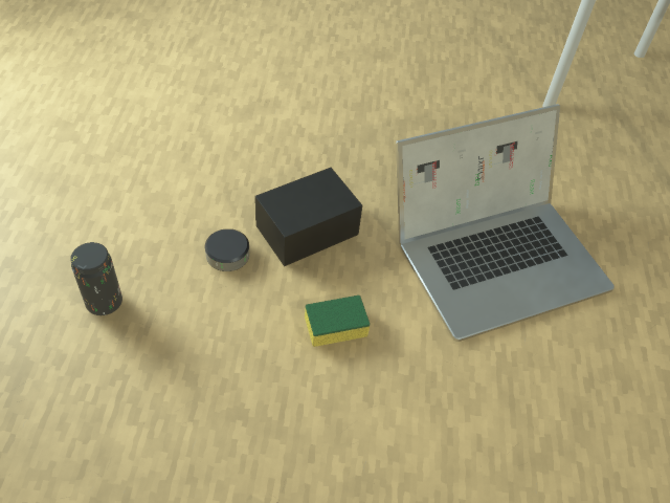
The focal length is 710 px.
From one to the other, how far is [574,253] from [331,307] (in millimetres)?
525

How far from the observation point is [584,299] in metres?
1.37

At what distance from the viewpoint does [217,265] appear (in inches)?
53.21

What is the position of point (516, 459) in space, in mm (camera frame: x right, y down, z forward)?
(298, 340, 1164)

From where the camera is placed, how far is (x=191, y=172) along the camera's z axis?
1.53 meters

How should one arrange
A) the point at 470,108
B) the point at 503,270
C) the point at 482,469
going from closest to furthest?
the point at 482,469, the point at 503,270, the point at 470,108

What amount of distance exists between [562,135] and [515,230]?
1.169ft

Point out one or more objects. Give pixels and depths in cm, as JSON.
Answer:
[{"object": "laptop", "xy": [491, 223], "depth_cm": 147.4}, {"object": "jar", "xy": [96, 278], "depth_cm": 119.6}, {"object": "box", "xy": [308, 215], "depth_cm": 135.0}, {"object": "sponge", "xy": [336, 321], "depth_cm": 126.3}]

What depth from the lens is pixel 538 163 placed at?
1.46m

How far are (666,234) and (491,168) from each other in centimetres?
41.9

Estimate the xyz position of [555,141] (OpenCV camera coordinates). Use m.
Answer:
(0.449, -0.223, 1.449)

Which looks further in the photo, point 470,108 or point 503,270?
point 470,108

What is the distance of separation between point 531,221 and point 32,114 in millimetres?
1127

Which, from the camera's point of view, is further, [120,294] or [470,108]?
[470,108]

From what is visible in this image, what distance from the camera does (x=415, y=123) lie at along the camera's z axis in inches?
66.01

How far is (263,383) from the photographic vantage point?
1.22m

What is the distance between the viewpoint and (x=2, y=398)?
117.2 cm

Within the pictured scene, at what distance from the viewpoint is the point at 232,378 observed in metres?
1.22
